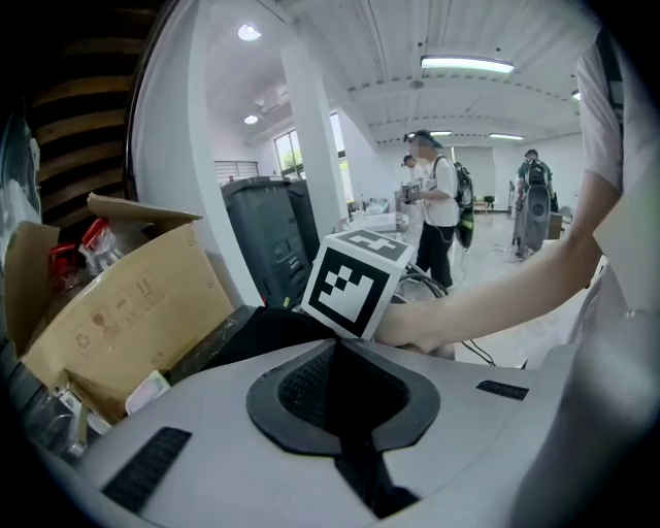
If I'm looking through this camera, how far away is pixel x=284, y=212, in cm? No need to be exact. 107
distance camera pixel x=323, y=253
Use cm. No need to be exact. 12
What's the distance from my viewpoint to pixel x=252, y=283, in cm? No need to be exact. 72
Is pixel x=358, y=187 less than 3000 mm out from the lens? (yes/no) no
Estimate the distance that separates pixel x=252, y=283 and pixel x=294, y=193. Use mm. 971
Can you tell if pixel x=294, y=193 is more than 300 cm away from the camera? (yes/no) no
